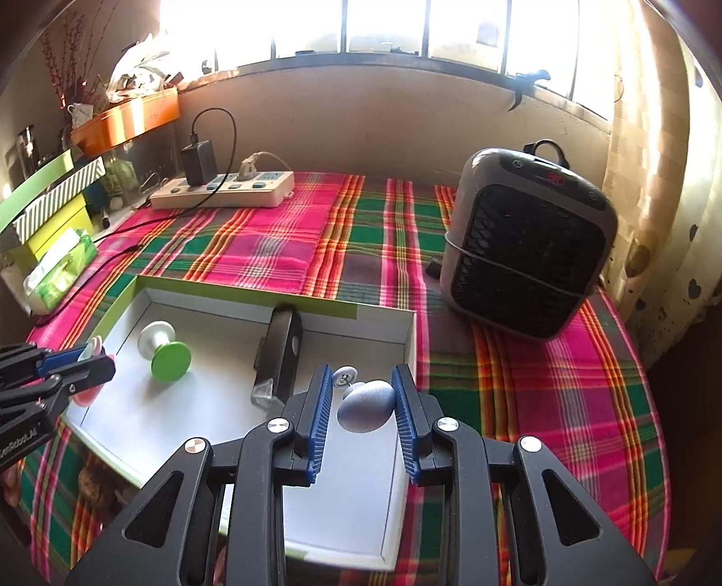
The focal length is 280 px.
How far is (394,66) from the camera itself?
0.337m

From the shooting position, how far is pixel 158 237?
30.0 cm

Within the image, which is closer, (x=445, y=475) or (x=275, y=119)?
(x=445, y=475)

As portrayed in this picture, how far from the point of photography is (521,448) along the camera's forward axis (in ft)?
0.206

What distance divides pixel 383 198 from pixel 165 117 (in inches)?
19.04

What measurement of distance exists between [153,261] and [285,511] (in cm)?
29.9

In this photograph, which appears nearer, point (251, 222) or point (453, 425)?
point (453, 425)

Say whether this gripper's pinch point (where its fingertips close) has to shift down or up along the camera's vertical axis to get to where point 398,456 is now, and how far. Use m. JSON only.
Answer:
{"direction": "down", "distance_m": 0.050}

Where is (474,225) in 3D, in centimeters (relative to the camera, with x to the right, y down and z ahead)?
(7.4, -4.9, 16.2)

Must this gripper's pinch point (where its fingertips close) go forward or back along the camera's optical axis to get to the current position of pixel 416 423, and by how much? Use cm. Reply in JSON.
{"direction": "back", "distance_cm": 5.0}

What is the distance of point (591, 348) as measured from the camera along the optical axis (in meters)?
0.195

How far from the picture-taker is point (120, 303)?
0.568 feet

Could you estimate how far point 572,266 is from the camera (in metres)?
0.138

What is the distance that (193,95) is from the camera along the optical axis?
39.0cm

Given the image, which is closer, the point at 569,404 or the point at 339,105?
the point at 569,404

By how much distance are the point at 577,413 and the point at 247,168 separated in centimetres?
47.8

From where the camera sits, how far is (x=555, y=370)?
0.180 metres

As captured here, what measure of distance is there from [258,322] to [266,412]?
0.073m

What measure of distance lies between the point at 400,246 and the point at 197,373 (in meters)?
0.225

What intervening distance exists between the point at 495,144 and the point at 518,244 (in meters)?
0.365

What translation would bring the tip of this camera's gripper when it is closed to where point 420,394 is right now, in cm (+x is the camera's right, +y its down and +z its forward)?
(2.2, -0.2, -3.2)

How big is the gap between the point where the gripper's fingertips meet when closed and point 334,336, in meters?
0.071

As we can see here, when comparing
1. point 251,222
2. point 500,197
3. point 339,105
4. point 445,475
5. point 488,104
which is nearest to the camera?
point 445,475

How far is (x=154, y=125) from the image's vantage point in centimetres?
34.5

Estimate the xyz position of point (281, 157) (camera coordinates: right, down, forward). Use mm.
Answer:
(-153, -285, 480)

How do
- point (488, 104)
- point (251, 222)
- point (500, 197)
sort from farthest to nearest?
1. point (488, 104)
2. point (251, 222)
3. point (500, 197)

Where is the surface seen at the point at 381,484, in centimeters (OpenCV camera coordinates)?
(1.2, 10.0, 12.9)
